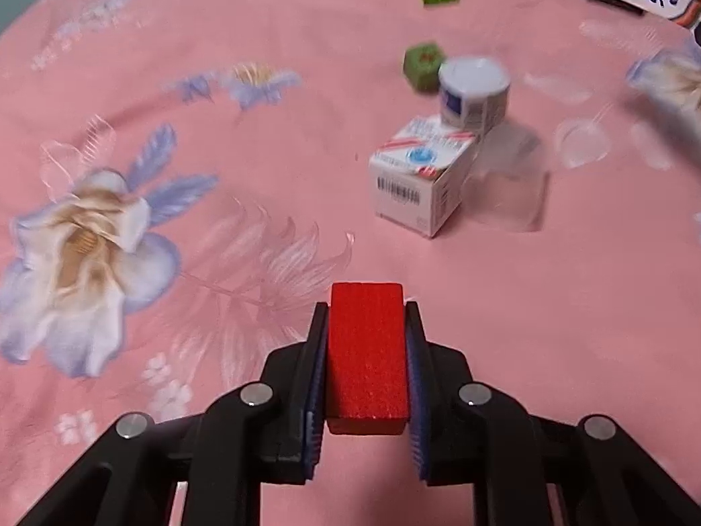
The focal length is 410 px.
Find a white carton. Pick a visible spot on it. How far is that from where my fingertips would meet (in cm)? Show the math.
Where the fingertips would meet: at (369, 322), depth ≈ 13.1 cm
White carton: at (419, 173), depth ≈ 22.6 cm
Forward = object depth - fingertip depth = 22.6 - 13.1 = 9.5 cm
Right of the fingertips ≈ 2.7 cm
Down from the fingertips ≈ -5.8 cm
Distance = √(forward² + right² + down²) = √(9.5² + 2.7² + (-5.8)²) = 11.5 cm
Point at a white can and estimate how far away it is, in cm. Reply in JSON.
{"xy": [475, 85], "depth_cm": 25.6}
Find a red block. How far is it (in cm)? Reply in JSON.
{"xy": [366, 331], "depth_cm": 10.5}
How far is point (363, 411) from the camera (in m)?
0.091
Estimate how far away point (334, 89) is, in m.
0.352
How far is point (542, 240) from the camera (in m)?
0.239
